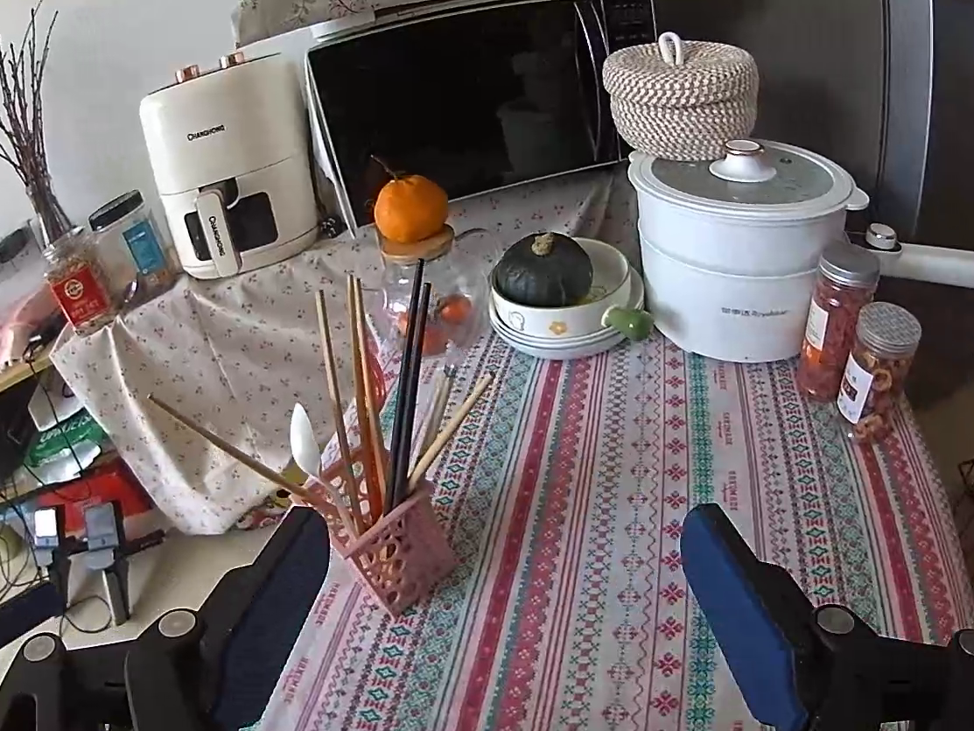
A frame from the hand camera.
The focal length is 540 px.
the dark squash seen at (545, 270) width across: 10.2 cm
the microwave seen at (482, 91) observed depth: 59.7 cm
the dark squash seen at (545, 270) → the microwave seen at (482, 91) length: 25.8 cm
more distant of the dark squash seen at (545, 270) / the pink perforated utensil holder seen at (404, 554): the dark squash
